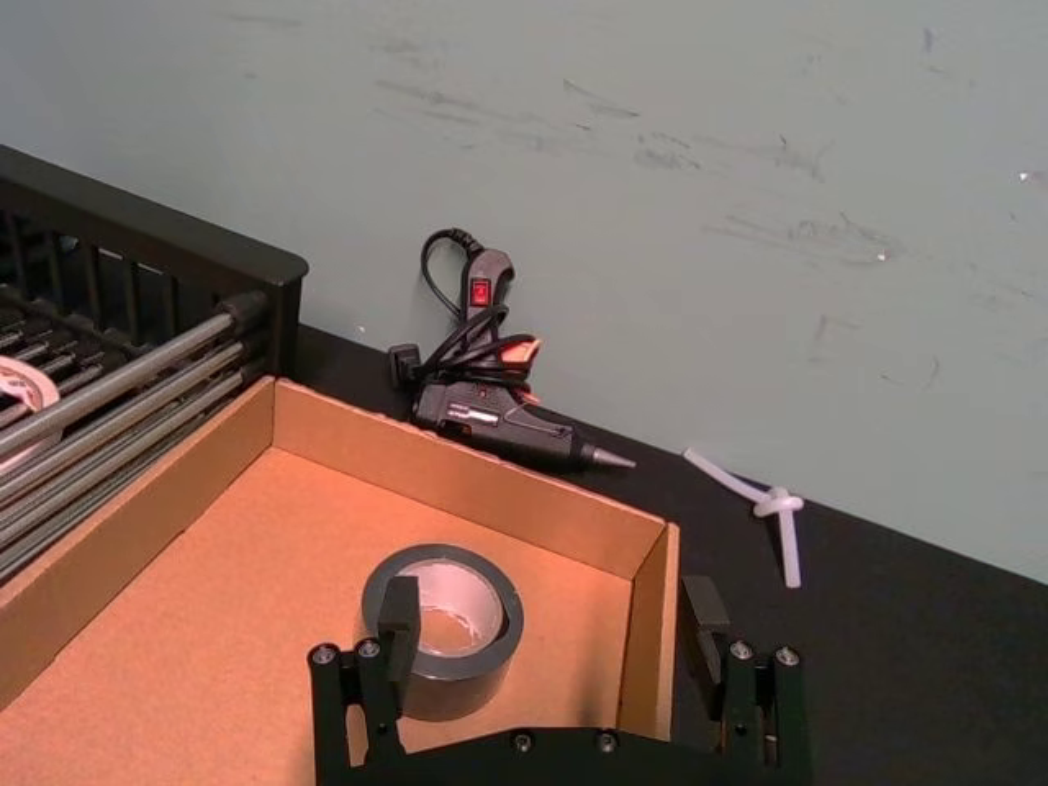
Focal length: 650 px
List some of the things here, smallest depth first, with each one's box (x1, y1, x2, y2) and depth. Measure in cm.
- metal rod: [0, 342, 244, 506]; 19.6 cm
- metal rod: [0, 313, 234, 457]; 20.0 cm
- metal rod: [0, 373, 242, 549]; 20.1 cm
- metal rod: [0, 416, 206, 585]; 20.3 cm
- cardboard box: [0, 380, 678, 786]; 22.6 cm
- gray duct tape roll: [362, 544, 524, 720]; 25.8 cm
- metal rod: [57, 364, 106, 396]; 31.1 cm
- metal rod: [38, 354, 77, 377]; 31.3 cm
- black glue gun: [388, 229, 635, 468]; 34.6 cm

